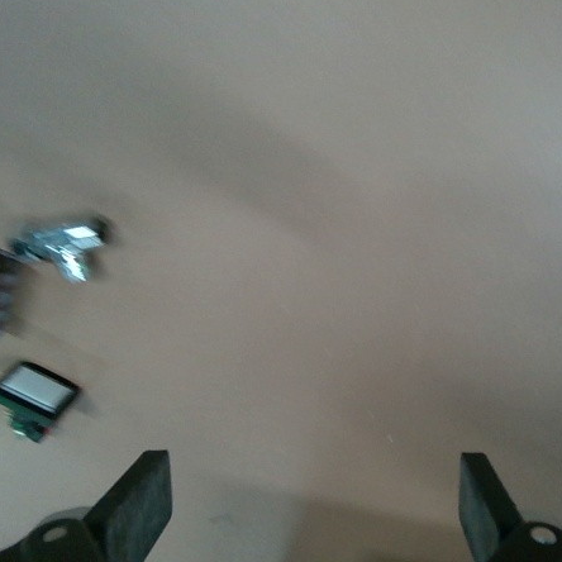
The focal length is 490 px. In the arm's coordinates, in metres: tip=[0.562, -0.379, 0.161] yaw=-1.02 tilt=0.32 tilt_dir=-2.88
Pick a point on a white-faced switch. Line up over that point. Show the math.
White-faced switch: at (33, 395)
Spot straight below the gripper: (353, 289)
Gap right in the picture ≈ -0.234 m
Gap up in the picture ≈ -0.081 m
Picture right, in the arm's axes = (cos(yaw), sin(yaw)) = (cos(-1.02), sin(-1.02)) = (0.523, -0.852)
Picture up, in the arm's axes = (-sin(yaw), cos(yaw)) = (0.852, 0.523)
Move = gap right × picture right + gap up × picture up = -0.234 × (0.523, -0.852) + (-0.081) × (0.852, 0.523) = (-0.191, 0.157) m
Target = tip + move = (0.562, -0.379) + (-0.191, 0.157) = (0.371, -0.222) m
Distance to move = √((-0.191)² + 0.157²) = 0.247 m
Lined up to begin with (within 0.02 m)? 0.247 ≥ 0.02, so no
